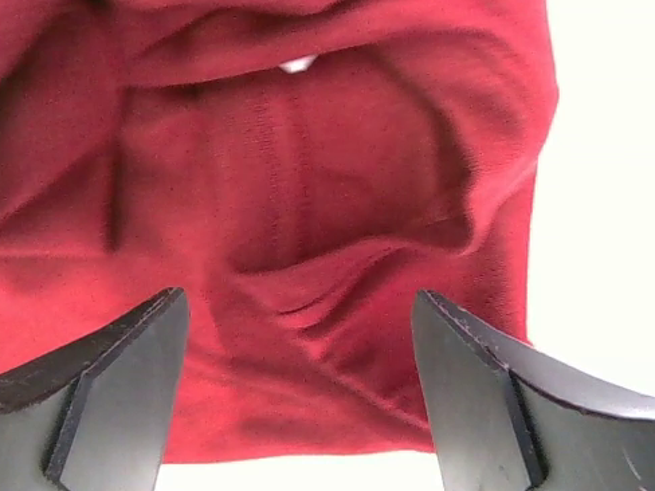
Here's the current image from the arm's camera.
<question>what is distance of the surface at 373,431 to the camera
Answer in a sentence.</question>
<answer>The depth is 7.4in.</answer>
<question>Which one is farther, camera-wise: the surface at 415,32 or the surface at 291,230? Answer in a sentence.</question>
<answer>It's the surface at 291,230.</answer>
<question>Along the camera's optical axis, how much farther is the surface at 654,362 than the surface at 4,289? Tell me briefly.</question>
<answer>Something like 1.4in.</answer>
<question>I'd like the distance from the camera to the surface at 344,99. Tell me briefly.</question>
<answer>5.9in.</answer>
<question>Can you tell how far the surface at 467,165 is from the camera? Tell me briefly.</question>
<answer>5.6in.</answer>
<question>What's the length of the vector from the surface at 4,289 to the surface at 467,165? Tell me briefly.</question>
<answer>Around 5.7in.</answer>
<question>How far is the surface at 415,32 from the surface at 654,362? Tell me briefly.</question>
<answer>5.9in</answer>
